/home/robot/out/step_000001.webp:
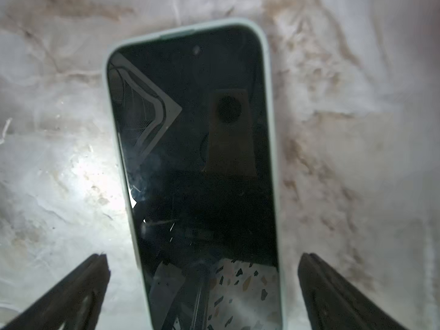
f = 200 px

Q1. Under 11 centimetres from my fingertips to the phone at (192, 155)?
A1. yep

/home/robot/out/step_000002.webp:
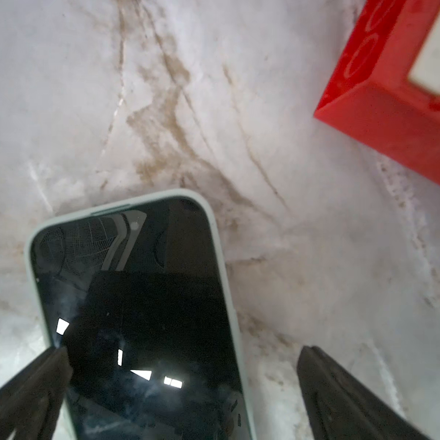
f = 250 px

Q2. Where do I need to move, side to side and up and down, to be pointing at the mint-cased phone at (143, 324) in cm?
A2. Jog 1.7 centimetres left and 1.0 centimetres up.

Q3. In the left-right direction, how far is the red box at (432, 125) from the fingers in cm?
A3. Approximately 7.4 centimetres right.

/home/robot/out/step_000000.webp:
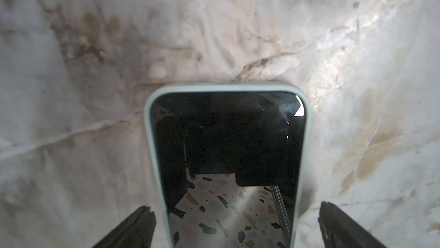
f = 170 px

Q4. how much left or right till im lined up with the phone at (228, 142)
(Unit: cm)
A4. Just about 0.4 centimetres left.

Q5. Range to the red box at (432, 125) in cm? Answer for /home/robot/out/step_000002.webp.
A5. I'd say 7.4 centimetres.

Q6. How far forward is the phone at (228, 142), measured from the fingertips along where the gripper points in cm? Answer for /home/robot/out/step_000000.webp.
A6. Looks like 0.7 centimetres.

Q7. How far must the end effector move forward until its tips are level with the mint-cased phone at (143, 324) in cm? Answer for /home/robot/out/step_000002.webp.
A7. 0.7 centimetres more.

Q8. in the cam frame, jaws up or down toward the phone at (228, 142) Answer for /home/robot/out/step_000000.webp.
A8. Up, in its own frame.

